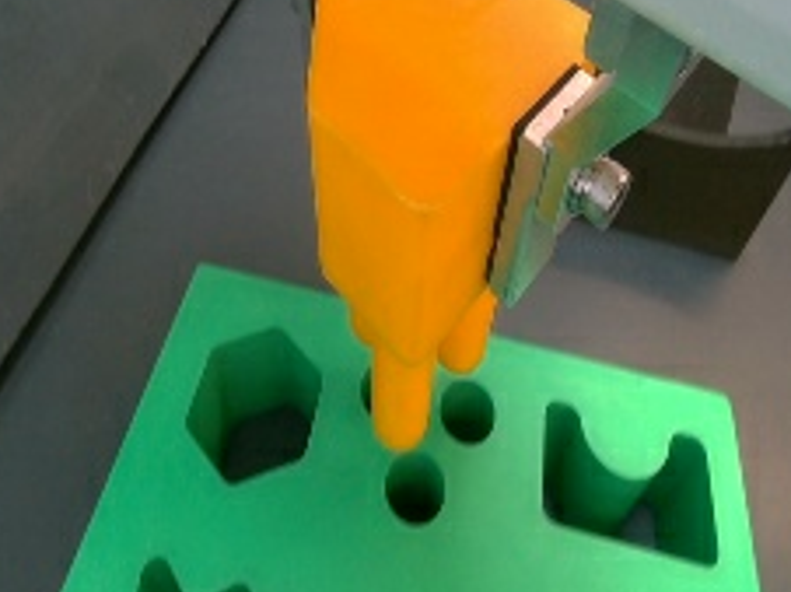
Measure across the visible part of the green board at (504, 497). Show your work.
True size: about 23.2 cm
Edges: (103, 497), (743, 497)
Apparent size = 743 - 103 = 640 px
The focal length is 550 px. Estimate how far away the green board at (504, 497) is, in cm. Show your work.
Depth = focal length * true size / apparent size = 550 * 23.2 / 640 = 19.9 cm
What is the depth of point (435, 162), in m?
0.11
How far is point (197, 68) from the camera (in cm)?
39.3
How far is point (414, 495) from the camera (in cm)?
22.0
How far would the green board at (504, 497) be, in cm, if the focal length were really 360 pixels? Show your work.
Depth = focal length * true size / apparent size = 360 * 23.2 / 640 = 13.1 cm
